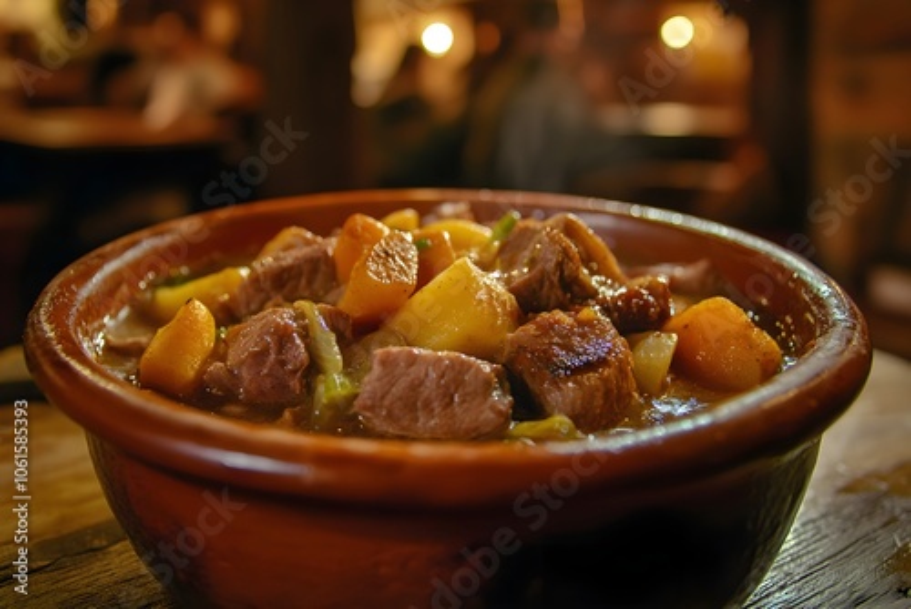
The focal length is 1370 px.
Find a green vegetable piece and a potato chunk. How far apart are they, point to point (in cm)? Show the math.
Green vegetable piece: pixel (545, 429), depth ≈ 30.1 cm
Potato chunk: pixel (460, 314), depth ≈ 33.4 cm
Offset across the image ≈ 3.1 cm
Depth offset = 33.4 − 30.1 = 3.3 cm
Distance = √(offset across the image² + depth offset²) = √(3.1² + 3.3²) = 4.5 cm
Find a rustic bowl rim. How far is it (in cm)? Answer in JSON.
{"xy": [440, 460], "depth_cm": 25.7}
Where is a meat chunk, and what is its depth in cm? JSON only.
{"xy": [432, 396], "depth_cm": 30.6}
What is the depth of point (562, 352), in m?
0.318
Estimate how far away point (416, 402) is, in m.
0.306
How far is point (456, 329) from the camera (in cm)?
33.2
